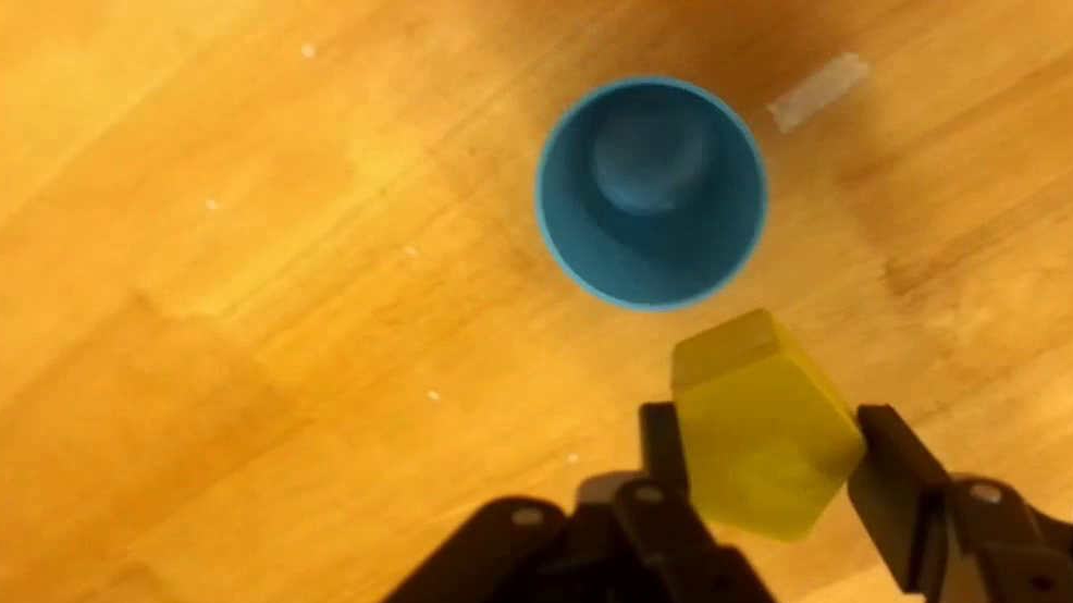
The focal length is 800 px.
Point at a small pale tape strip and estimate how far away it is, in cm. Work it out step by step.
Pixel: (817, 93)
Opposite edges: (772, 121), (863, 60)
Size in the image = sqrt((863 - 772)**2 + (121 - 60)**2) = 110 px
True size ~ 4.5 cm
Depth = focal length * true size / size in the image = 800 * 4.5 / 110 = 32.7 cm
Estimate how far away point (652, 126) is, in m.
0.344
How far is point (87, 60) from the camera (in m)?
0.369
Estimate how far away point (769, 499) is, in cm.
16.3
